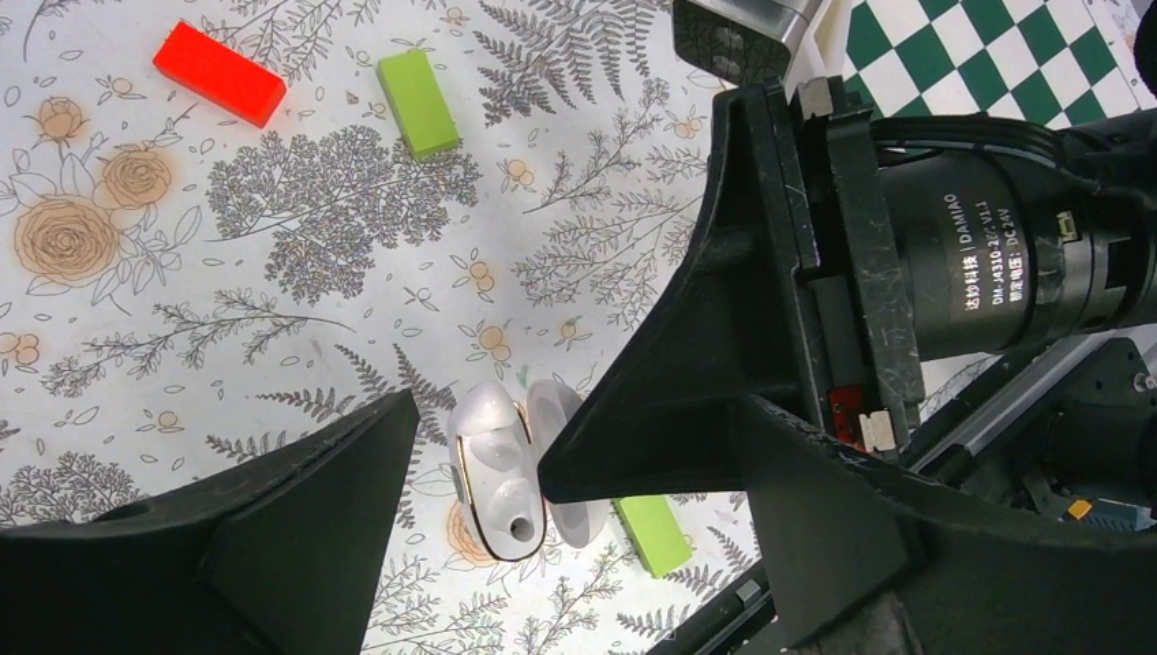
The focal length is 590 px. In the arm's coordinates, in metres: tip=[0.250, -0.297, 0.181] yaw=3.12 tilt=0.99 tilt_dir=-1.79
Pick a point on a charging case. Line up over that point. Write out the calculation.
Charging case: at (494, 472)
Where the gripper would land: (542, 403)
Error right in the image ≈ -0.014 m
Error up in the image ≈ -0.021 m
Image right, in the arm's axes = (cos(yaw), sin(yaw)) = (cos(3.12), sin(3.12)) = (-1.000, 0.022)
Image up, in the arm's axes = (-sin(yaw), cos(yaw)) = (-0.022, -1.000)
Move = error right × image right + error up × image up = -0.014 × (-1.000, 0.022) + (-0.021) × (-0.022, -1.000) = (0.014, 0.021) m
New position = tip + move = (0.250, -0.297) + (0.014, 0.021) = (0.264, -0.276) m
Length of the move = √(0.014² + 0.021²) = 0.025 m
Lined up before the move (within 0.02 m)? 0.025 ≥ 0.02, so no
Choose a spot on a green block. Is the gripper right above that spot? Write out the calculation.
Green block: at (418, 101)
Where the gripper would land: (542, 403)
Error right in the image ≈ -0.038 m
Error up in the image ≈ 0.151 m
Image right, in the arm's axes = (cos(yaw), sin(yaw)) = (cos(3.12), sin(3.12)) = (-1.000, 0.022)
Image up, in the arm's axes = (-sin(yaw), cos(yaw)) = (-0.022, -1.000)
Move = error right × image right + error up × image up = -0.038 × (-1.000, 0.022) + 0.151 × (-0.022, -1.000) = (0.035, -0.152) m
New position = tip + move = (0.250, -0.297) + (0.035, -0.152) = (0.285, -0.449) m
Length of the move = √(0.035² + (-0.152)²) = 0.156 m
Lined up (within 0.02 m)? 0.156 ≥ 0.02, so no
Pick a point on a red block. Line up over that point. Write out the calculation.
Red block: at (218, 73)
Where the gripper would land: (542, 403)
Error right in the image ≈ -0.130 m
Error up in the image ≈ 0.153 m
Image right, in the arm's axes = (cos(yaw), sin(yaw)) = (cos(3.12), sin(3.12)) = (-1.000, 0.022)
Image up, in the arm's axes = (-sin(yaw), cos(yaw)) = (-0.022, -1.000)
Move = error right × image right + error up × image up = -0.130 × (-1.000, 0.022) + 0.153 × (-0.022, -1.000) = (0.127, -0.156) m
New position = tip + move = (0.250, -0.297) + (0.127, -0.156) = (0.377, -0.453) m
Length of the move = √(0.127² + (-0.156)²) = 0.201 m
Lined up before the move (within 0.02 m)? 0.201 ≥ 0.02, so no
